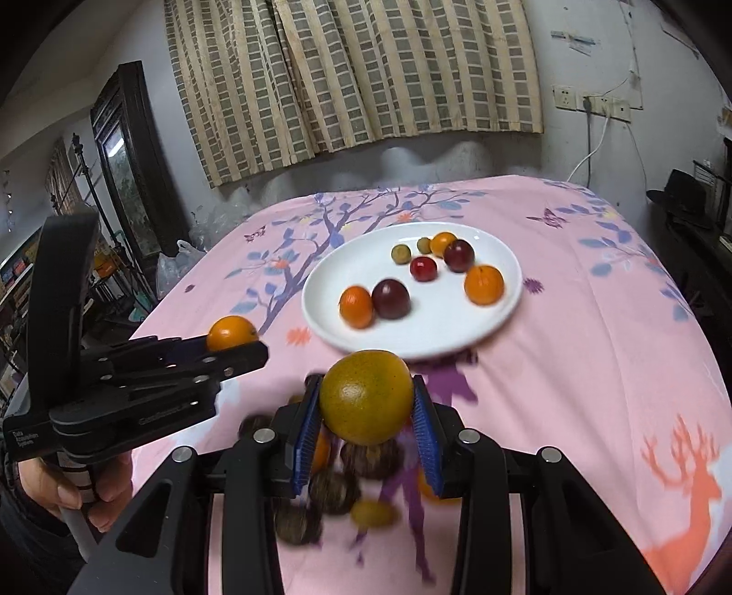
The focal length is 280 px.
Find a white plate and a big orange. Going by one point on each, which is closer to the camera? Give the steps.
White plate: at (443, 323), depth: about 28.3 cm
Big orange: at (367, 393), depth: about 10.1 cm
Comparison: 10.1 < 28.3
Closer to the camera: big orange
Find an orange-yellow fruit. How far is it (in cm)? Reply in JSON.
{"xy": [229, 331], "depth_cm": 17.0}
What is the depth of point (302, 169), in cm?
107.0
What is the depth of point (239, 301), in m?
0.419
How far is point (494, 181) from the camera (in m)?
0.536
